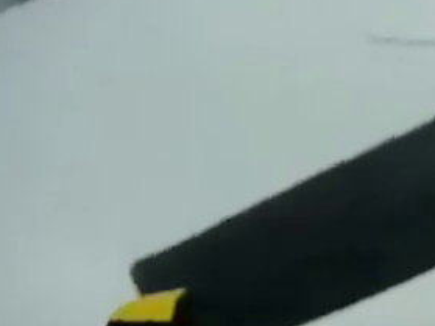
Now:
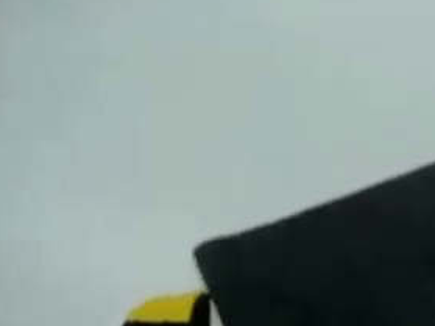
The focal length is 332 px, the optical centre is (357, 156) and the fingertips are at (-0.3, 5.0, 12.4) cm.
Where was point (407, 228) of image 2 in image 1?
[304, 229]
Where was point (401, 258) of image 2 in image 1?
[298, 255]
